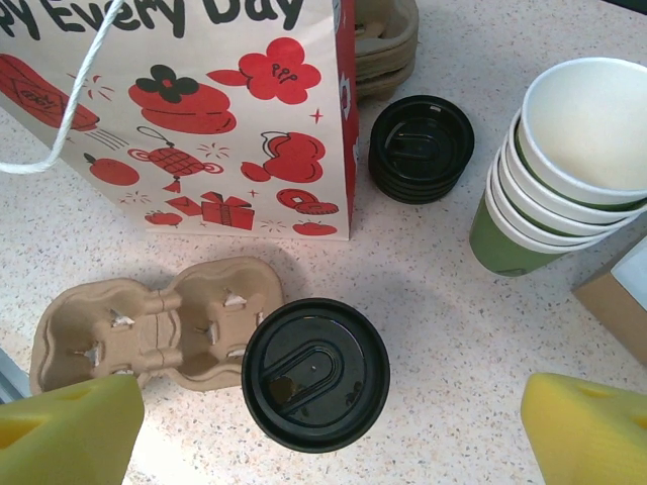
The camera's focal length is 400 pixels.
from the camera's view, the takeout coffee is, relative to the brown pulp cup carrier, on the right.
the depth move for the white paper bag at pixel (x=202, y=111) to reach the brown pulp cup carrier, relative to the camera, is farther
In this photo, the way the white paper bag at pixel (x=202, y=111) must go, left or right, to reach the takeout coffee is right.
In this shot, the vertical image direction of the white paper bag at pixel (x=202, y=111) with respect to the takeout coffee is up.
